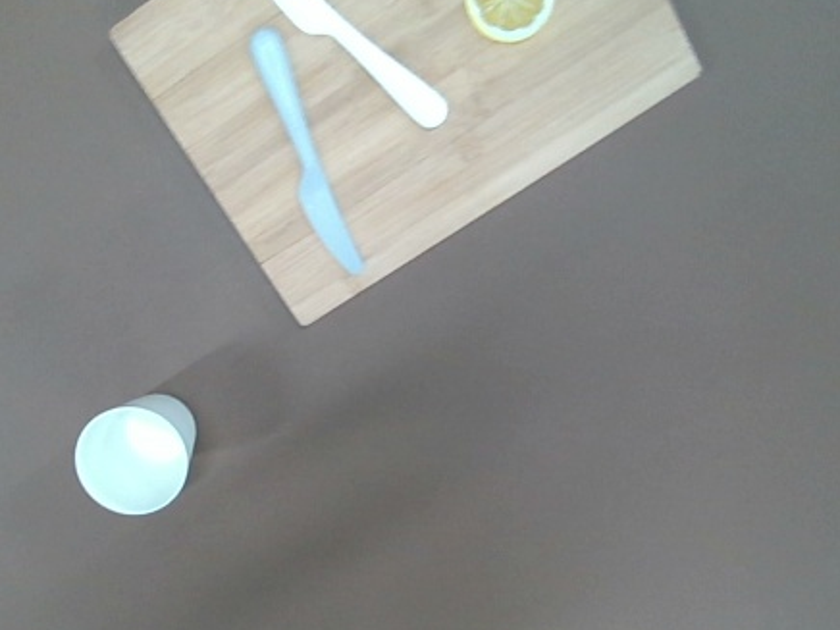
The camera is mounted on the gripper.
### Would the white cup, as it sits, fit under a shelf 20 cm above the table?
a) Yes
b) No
a) Yes

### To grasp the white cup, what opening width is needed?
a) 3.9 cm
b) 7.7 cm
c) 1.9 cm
b) 7.7 cm

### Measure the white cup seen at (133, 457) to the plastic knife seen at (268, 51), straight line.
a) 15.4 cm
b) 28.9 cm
b) 28.9 cm

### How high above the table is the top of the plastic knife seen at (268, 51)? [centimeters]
1.6 cm

